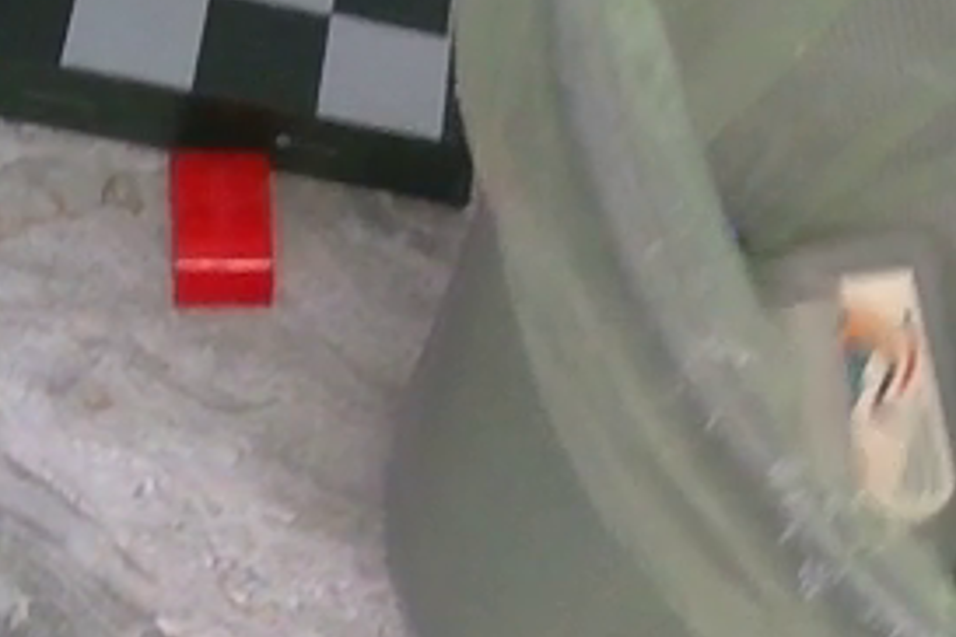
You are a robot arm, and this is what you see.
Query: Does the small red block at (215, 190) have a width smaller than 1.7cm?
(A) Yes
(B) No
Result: B
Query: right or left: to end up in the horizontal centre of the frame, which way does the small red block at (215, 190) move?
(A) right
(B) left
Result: A
